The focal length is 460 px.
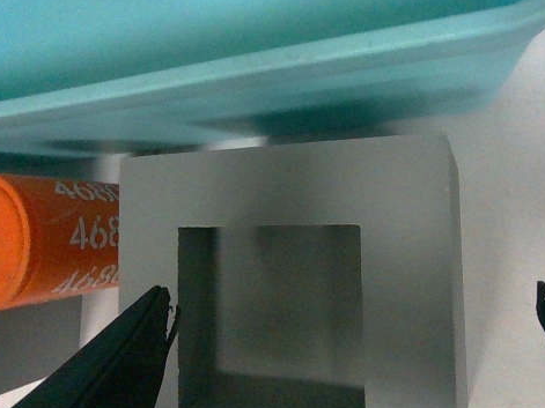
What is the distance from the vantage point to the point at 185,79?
103 millimetres

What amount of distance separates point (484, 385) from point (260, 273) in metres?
0.101

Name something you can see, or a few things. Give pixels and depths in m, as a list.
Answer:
- cylinder (23, 240): 0.151 m
- box (278, 67): 0.094 m
- square-recess cube (415, 250): 0.103 m

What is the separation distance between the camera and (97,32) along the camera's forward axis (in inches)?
9.50

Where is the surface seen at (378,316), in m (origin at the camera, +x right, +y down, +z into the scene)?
(0.025, 0.026, 0.106)

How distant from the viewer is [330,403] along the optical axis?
0.123 m

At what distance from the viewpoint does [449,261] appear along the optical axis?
101mm

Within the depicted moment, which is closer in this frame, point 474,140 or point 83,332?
point 474,140

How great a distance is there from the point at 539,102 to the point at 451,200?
0.285 ft

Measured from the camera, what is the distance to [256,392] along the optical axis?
0.431 ft

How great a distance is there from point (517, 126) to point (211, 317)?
12.9 centimetres

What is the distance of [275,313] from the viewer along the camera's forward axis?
13.1 cm

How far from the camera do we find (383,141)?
0.107 meters

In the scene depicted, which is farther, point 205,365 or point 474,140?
point 474,140

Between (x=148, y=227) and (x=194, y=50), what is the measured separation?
0.116 m

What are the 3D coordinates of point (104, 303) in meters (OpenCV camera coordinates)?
(-0.085, 0.050, 0.240)

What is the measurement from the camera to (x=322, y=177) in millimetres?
112

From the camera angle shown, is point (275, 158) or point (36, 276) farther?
point (36, 276)
